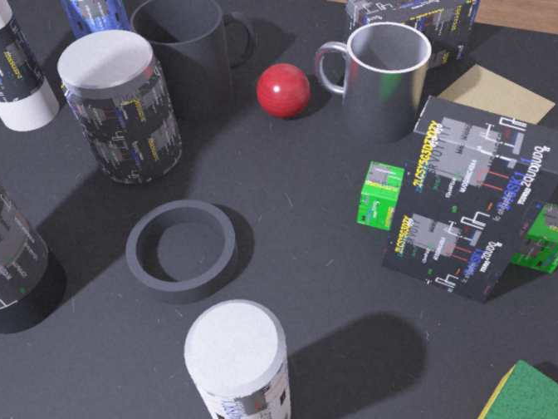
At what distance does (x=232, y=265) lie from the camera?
436mm

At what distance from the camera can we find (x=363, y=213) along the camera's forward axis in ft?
1.492

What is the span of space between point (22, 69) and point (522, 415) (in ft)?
1.731

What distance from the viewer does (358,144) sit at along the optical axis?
52.9 centimetres

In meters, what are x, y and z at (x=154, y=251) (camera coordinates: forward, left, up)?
(0.459, 0.112, -0.038)

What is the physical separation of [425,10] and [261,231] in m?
0.296

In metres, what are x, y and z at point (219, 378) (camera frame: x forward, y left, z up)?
(0.253, 0.029, -0.084)

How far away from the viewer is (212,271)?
1.368 feet

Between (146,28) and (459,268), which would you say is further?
(146,28)

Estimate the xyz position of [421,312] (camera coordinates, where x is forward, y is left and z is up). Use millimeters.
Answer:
(413, -117, -84)

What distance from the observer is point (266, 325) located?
269 millimetres

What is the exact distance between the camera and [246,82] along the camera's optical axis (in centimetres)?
59.4

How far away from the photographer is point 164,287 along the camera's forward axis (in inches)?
16.14

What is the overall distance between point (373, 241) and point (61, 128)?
35.6cm

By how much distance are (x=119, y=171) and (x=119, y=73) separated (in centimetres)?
10.5

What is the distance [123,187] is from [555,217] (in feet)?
1.287

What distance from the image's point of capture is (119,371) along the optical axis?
0.395 m

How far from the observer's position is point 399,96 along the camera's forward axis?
1.569 ft
